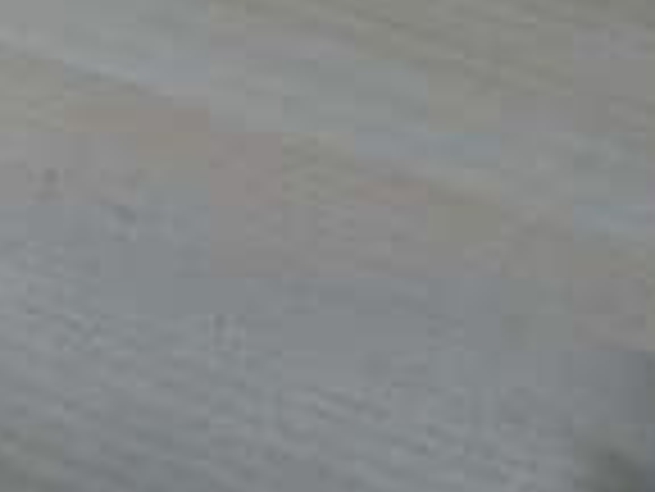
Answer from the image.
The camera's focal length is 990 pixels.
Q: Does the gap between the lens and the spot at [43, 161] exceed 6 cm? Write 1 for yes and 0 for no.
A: 1
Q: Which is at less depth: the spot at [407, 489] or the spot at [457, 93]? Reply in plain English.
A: The nearer to the camera, of the spot at [407, 489] and the spot at [457, 93], is the spot at [407, 489].
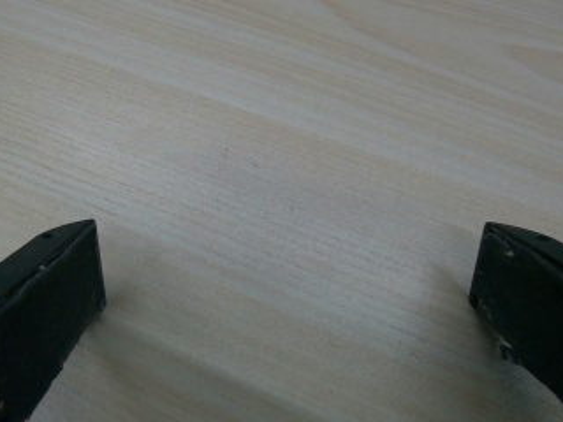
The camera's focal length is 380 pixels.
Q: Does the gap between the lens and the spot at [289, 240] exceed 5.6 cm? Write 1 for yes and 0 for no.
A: 1
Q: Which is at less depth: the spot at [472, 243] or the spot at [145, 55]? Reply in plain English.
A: The nearer to the camera, of the spot at [472, 243] and the spot at [145, 55], is the spot at [472, 243].
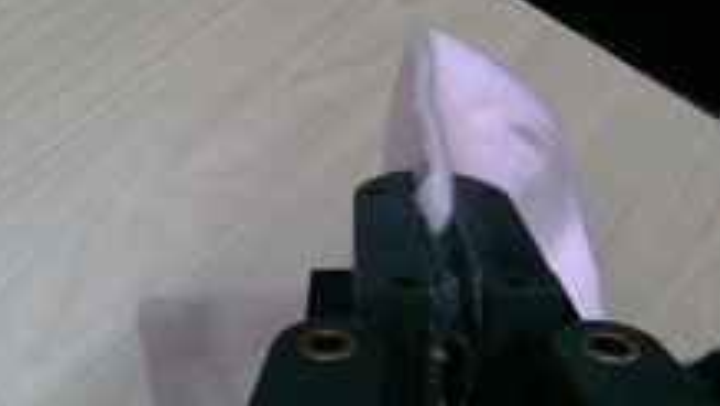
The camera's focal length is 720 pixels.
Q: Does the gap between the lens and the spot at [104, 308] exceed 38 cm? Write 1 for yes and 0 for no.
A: 0
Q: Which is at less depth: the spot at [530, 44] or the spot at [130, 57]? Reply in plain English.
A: The nearer to the camera, of the spot at [530, 44] and the spot at [130, 57], is the spot at [130, 57].
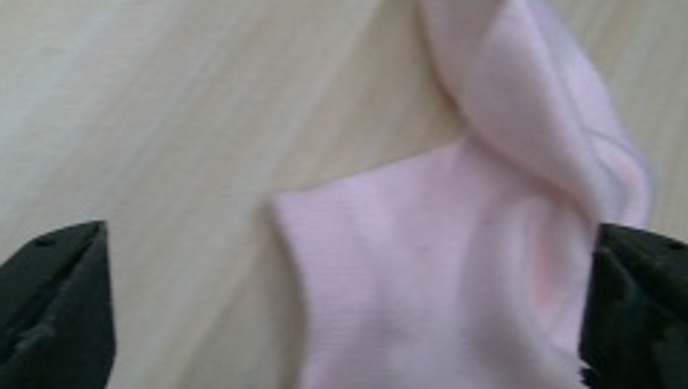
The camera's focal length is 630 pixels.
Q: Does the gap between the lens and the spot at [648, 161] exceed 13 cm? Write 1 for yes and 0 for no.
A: 1
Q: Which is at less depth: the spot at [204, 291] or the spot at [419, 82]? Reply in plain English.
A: The nearer to the camera, of the spot at [204, 291] and the spot at [419, 82], is the spot at [204, 291].
